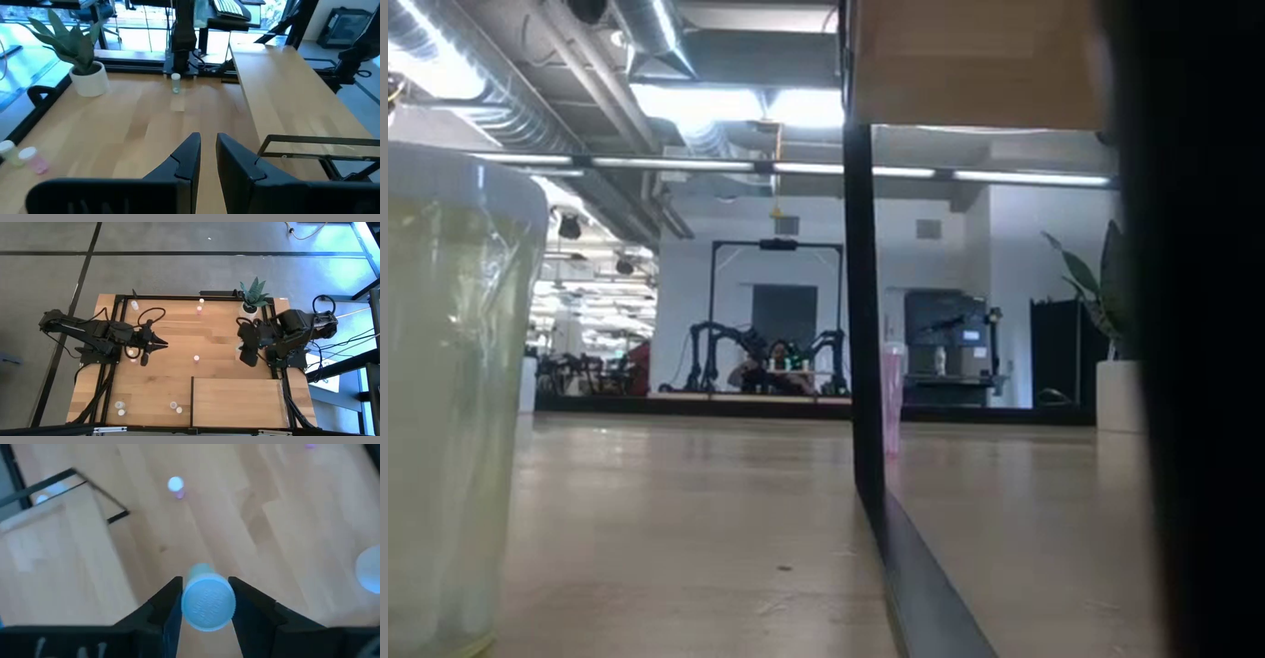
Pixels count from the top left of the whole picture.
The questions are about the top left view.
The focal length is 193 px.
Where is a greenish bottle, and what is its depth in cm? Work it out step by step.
Position in the image: (175, 80)
Edges: (175, 72), (175, 93)
Span in pixels = 93 − 72 = 21 px
Real span ≈ 6.8 cm
Depth = focal length × real span / span in pixels = 193 × 6.8 / 21 = 62.5 cm
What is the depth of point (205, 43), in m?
1.64
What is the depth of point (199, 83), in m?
0.67
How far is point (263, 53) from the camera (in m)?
0.54
